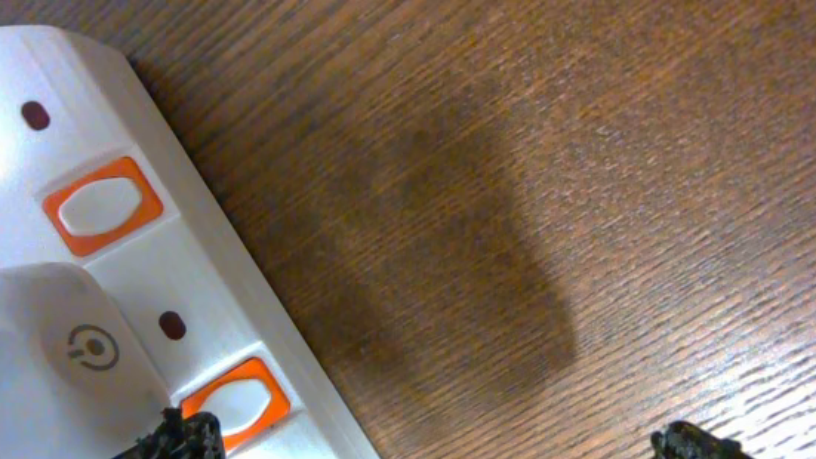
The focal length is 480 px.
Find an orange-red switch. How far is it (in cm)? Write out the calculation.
Position in the image: (245, 397)
Edges: (216, 378), (255, 436)
Size in pixels = sqrt((255 - 216)^2 + (436 - 378)^2) = 70 px
True size: about 1.6 cm
Depth = focal length * true size / size in pixels = 480 * 1.6 / 70 = 11.0 cm
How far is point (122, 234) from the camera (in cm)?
10.8
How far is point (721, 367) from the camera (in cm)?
11.9
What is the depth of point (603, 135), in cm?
11.5
